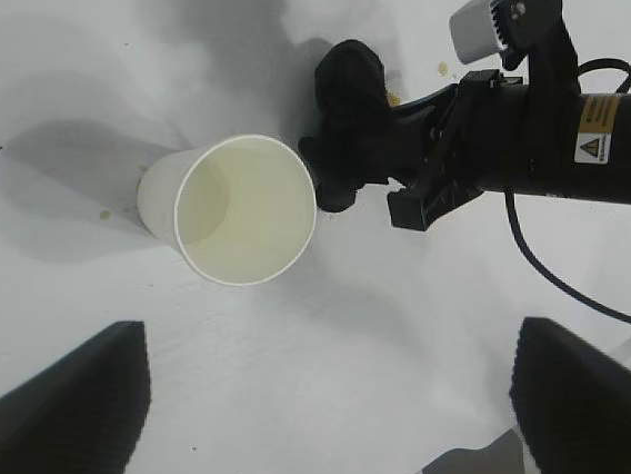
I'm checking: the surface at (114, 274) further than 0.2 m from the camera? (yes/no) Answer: yes
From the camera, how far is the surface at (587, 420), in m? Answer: 0.093 m
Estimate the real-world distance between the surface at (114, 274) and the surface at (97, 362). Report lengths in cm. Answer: 21.6 cm
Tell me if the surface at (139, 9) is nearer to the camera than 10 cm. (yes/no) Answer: no
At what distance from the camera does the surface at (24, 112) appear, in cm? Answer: 27.0 cm
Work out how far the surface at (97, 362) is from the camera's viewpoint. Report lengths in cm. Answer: 10.1 cm
